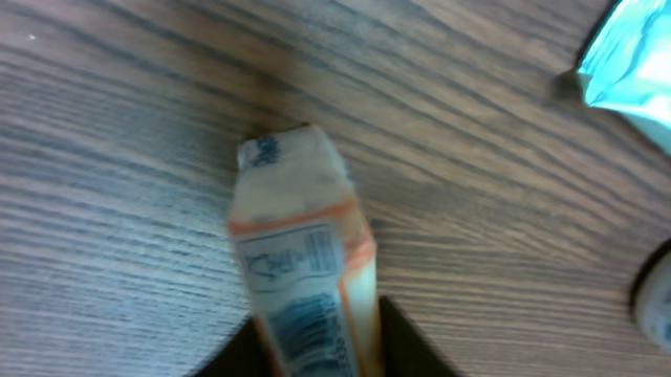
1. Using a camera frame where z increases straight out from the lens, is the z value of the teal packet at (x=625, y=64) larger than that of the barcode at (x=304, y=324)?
yes
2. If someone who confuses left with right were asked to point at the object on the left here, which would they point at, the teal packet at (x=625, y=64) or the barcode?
the teal packet
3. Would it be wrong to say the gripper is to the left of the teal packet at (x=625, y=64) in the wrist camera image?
no
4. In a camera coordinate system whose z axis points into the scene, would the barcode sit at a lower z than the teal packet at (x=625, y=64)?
yes
